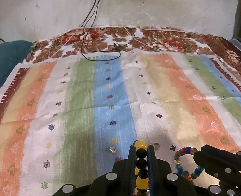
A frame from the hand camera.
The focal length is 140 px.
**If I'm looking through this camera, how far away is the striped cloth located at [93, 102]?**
46.1 cm

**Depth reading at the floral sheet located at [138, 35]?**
86.4 cm

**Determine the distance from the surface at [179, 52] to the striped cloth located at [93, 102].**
63.1 cm

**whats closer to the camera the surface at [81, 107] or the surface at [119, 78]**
the surface at [81, 107]

